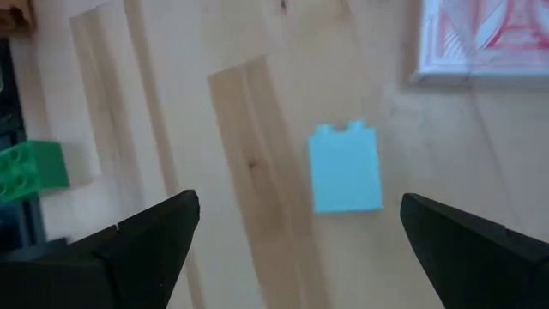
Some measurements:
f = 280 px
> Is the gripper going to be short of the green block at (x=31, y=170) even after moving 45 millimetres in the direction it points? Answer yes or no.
Yes
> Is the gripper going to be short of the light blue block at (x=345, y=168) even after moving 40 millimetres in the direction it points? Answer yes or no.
No
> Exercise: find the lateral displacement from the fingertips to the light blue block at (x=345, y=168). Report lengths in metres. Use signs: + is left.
-0.024
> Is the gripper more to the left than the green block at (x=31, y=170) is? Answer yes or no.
No
